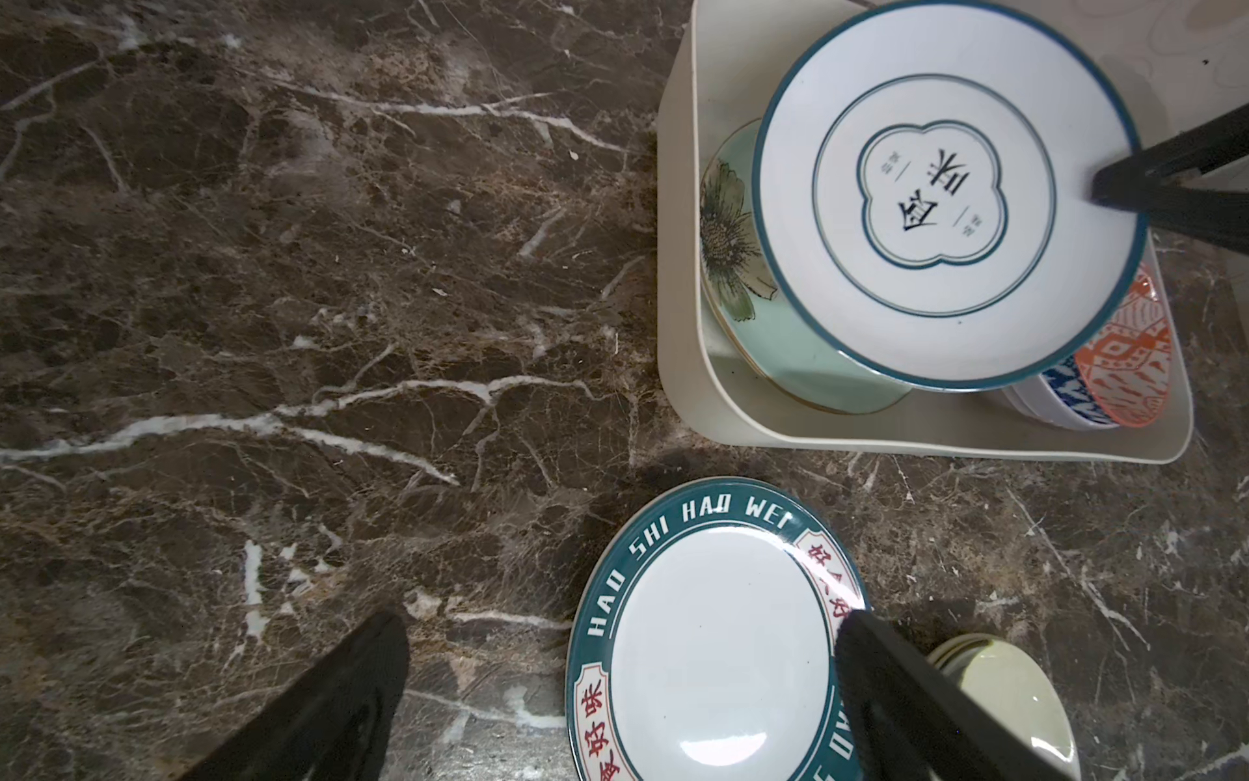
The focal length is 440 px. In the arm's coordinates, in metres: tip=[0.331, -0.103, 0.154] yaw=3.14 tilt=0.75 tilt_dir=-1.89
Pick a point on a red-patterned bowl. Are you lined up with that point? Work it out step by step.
Red-patterned bowl: at (1125, 356)
Where the gripper would land if lowered vertically: (538, 562)
Gap right in the picture ≈ 0.386 m
Gap up in the picture ≈ 0.117 m
Picture right, in the arm's axes = (cos(yaw), sin(yaw)) = (cos(3.14), sin(3.14)) = (-1.000, 0.002)
Picture up, in the arm's axes = (-sin(yaw), cos(yaw)) = (-0.002, -1.000)
Move = gap right × picture right + gap up × picture up = 0.386 × (-1.000, 0.002) + 0.117 × (-0.002, -1.000) = (-0.386, -0.116) m
Target = tip + move = (0.331, -0.103) + (-0.386, -0.116) = (-0.055, -0.219) m
Distance to move = √((-0.386)² + (-0.116)²) = 0.403 m
Lined up (within 0.02 m)? 0.403 ≥ 0.02, so no
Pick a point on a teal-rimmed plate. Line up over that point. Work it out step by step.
Teal-rimmed plate: at (726, 584)
Where the gripper would land if lowered vertically: (538, 562)
Gap right in the picture ≈ 0.107 m
Gap up in the picture ≈ -0.015 m
Picture right, in the arm's axes = (cos(yaw), sin(yaw)) = (cos(3.14), sin(3.14)) = (-1.000, 0.002)
Picture up, in the arm's axes = (-sin(yaw), cos(yaw)) = (-0.002, -1.000)
Move = gap right × picture right + gap up × picture up = 0.107 × (-1.000, 0.002) + (-0.015) × (-0.002, -1.000) = (-0.107, 0.015) m
Target = tip + move = (0.331, -0.103) + (-0.107, 0.015) = (0.224, -0.088) m
Distance to move = √((-0.107)² + 0.015²) = 0.108 m
Lined up before the move (within 0.02 m)? 0.108 ≥ 0.02, so no
